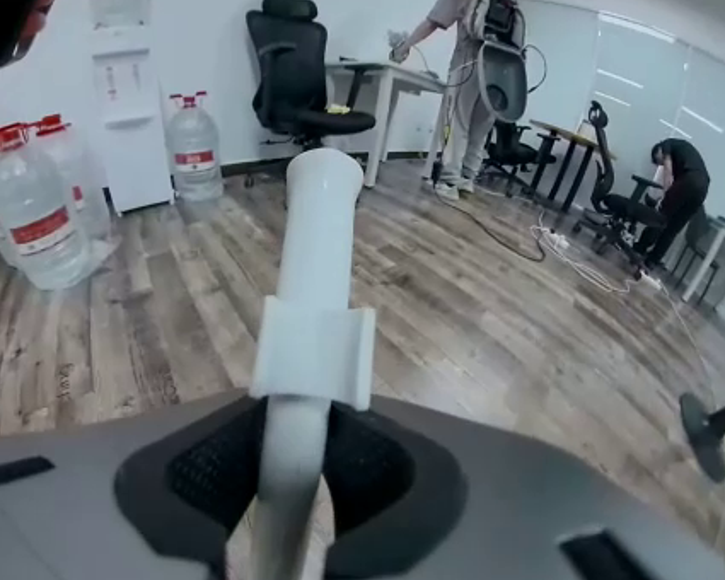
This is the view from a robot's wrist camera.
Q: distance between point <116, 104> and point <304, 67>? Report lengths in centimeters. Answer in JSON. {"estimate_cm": 100.8}
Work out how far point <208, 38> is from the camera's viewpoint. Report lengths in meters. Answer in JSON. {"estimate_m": 0.796}
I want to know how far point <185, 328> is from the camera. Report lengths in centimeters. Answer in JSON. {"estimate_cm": 55.1}
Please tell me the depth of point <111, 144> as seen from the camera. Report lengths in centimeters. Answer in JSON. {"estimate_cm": 63.8}
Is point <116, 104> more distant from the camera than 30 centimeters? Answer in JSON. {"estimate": true}
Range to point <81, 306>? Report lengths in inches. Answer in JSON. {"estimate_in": 18.6}
